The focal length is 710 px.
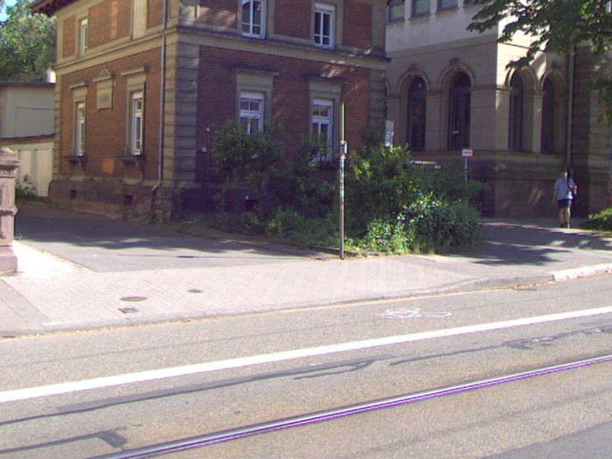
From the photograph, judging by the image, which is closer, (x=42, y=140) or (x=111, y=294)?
(x=111, y=294)

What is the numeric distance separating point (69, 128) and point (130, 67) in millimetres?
5414

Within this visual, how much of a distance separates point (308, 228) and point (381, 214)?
1.54 metres

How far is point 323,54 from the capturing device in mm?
21493

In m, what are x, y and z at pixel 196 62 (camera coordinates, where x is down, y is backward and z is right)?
(-4.31, -18.81, -2.95)

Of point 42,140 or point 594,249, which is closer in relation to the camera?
point 594,249

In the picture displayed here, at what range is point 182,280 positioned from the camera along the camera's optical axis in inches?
398

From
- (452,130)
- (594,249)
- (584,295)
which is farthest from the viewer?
(452,130)

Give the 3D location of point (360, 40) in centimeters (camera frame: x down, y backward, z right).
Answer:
(-573, -2250, 168)

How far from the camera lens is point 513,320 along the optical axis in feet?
27.3

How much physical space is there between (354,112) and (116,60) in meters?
7.58

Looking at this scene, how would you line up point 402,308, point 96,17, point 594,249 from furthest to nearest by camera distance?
point 96,17 → point 594,249 → point 402,308

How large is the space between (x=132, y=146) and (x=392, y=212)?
9.23 m

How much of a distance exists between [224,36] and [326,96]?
4.05 m

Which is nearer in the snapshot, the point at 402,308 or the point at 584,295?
the point at 402,308

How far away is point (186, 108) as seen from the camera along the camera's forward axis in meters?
18.7

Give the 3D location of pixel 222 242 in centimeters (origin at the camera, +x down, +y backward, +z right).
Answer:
(25, -1437, -171)

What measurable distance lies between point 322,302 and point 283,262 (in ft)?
7.75

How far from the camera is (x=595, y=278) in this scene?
12.5 m

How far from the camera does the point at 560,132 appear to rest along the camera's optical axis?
29.5 meters

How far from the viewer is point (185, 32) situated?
60.4 feet

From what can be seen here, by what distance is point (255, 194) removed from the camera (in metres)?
17.4

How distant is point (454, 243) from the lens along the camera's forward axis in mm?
15695
